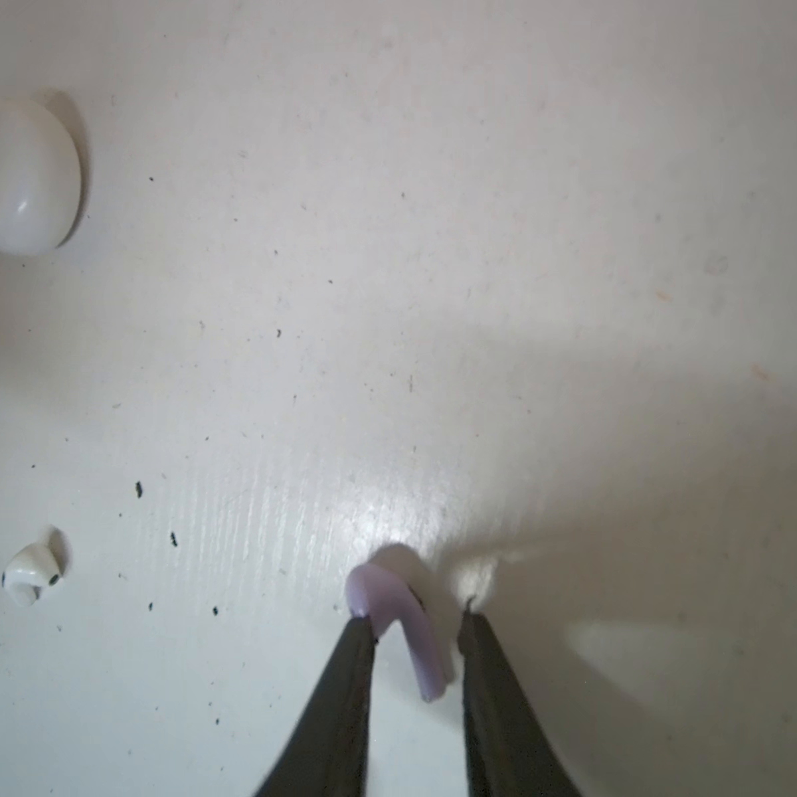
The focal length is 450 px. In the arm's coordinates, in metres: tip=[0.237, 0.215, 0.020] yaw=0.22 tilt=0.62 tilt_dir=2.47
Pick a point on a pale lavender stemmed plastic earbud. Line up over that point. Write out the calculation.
Pale lavender stemmed plastic earbud: at (421, 648)
Spot straight below the gripper: (429, 618)
Gap right in the picture ≈ -0.002 m
Gap up in the picture ≈ -0.007 m
Picture right, in the arm's axes = (cos(yaw), sin(yaw)) = (cos(0.22), sin(0.22)) = (0.976, 0.218)
Picture up, in the arm's axes = (-sin(yaw), cos(yaw)) = (-0.218, 0.976)
Move = gap right × picture right + gap up × picture up = -0.002 × (0.976, 0.218) + (-0.007) × (-0.218, 0.976) = (0.000, -0.007) m
Target = tip + move = (0.237, 0.215) + (0.000, -0.007) = (0.237, 0.208) m
Distance to move = √(0.000² + (-0.007)²) = 0.007 m
Already lined up (within 0.02 m)? 0.007 < 0.02, so yes
